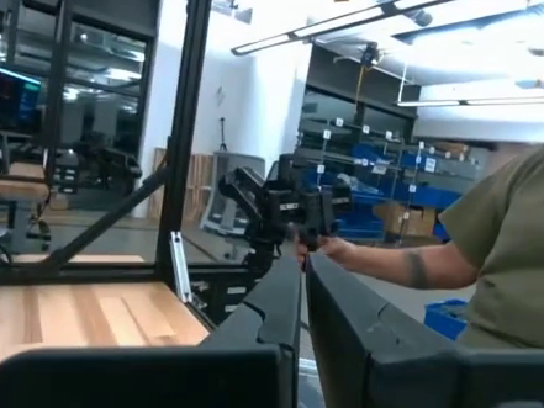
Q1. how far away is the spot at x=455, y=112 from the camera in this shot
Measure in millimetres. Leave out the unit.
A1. 5528

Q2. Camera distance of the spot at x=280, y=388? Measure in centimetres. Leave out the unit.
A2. 3.6

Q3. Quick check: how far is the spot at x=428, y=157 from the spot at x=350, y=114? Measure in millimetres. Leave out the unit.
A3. 1290

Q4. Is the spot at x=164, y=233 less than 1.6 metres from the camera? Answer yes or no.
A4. Yes.

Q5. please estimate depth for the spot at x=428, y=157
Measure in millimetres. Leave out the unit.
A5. 5748

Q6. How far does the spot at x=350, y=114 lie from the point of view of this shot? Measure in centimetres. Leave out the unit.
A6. 565.1

